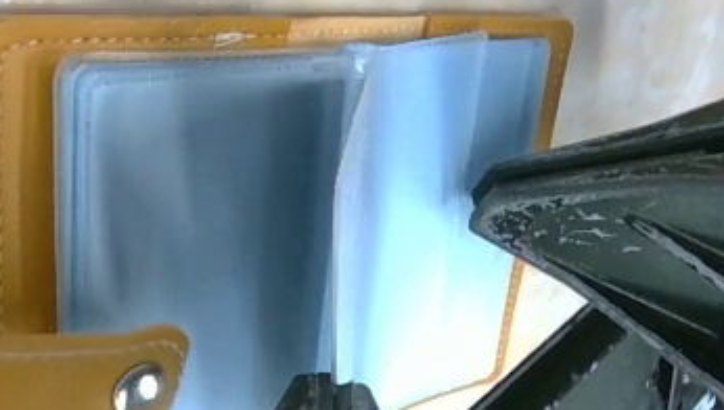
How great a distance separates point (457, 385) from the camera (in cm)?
25.0

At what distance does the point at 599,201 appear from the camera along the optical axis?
8.01 inches

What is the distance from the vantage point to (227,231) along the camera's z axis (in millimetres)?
167

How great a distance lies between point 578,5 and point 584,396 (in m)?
0.161

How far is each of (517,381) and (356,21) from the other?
175mm

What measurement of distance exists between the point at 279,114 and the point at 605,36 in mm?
131

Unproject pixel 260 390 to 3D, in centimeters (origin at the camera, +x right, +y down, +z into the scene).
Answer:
(-2.1, 3.9, 18.6)

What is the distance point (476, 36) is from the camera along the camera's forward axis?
0.207 m

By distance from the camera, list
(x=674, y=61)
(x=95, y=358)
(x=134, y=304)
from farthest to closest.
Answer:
(x=674, y=61)
(x=134, y=304)
(x=95, y=358)

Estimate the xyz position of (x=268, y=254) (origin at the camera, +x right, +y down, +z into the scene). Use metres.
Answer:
(-0.018, 0.010, 0.177)

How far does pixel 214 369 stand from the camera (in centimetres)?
17.4

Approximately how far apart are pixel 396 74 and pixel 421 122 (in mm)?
15

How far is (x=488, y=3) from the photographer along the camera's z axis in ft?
0.713

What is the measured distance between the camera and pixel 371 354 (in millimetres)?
212

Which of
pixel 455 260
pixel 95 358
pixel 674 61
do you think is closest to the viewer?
pixel 95 358

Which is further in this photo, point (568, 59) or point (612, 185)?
point (568, 59)

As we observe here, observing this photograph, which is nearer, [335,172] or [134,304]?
[134,304]

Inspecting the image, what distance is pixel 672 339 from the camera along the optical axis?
0.219m

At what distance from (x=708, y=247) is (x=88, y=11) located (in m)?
0.142

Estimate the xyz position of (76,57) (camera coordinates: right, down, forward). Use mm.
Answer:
(-43, -22, 137)

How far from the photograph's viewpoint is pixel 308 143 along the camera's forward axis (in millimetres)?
176

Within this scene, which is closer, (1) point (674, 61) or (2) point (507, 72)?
(2) point (507, 72)

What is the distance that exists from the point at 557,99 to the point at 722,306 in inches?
2.64
